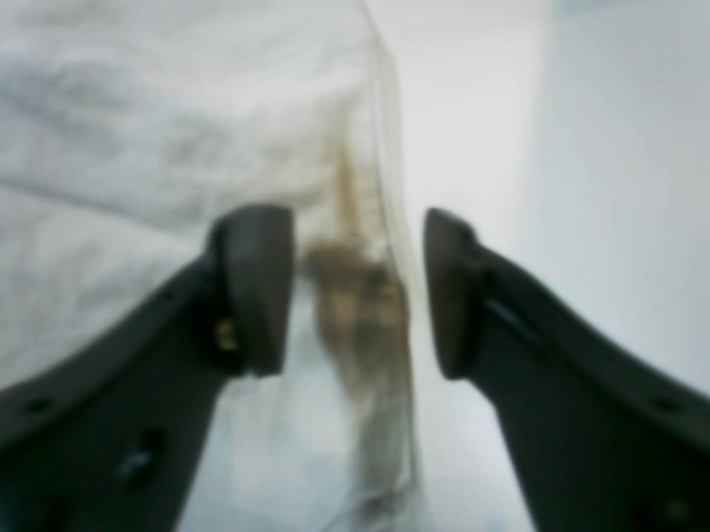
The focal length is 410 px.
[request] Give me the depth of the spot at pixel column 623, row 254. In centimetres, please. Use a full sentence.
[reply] The spot at pixel column 623, row 254 sits 14.3 centimetres from the camera.
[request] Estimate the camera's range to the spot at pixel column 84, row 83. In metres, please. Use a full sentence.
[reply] The z-distance from the camera to the spot at pixel column 84, row 83 is 0.148 metres.
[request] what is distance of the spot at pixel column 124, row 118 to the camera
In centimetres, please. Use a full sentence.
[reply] The depth of the spot at pixel column 124, row 118 is 14.9 centimetres.
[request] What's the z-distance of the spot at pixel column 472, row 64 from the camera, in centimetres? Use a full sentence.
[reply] The camera is separated from the spot at pixel column 472, row 64 by 14.8 centimetres.
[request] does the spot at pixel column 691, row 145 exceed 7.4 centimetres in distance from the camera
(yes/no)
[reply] yes
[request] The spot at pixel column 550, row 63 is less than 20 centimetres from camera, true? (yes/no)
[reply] yes
